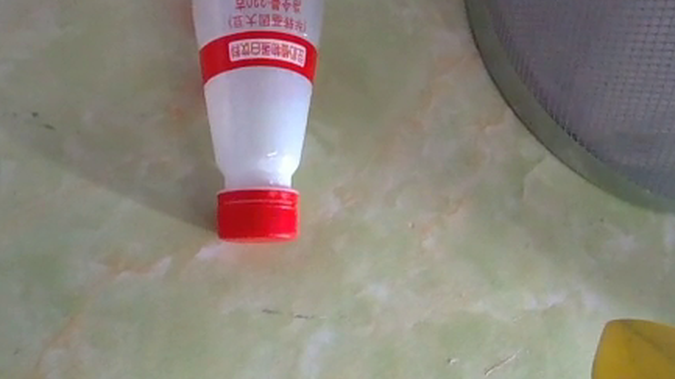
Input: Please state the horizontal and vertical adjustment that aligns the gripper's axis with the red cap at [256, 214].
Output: 12 millimeters left and 65 millimeters down
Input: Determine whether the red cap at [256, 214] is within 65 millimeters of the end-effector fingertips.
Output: no
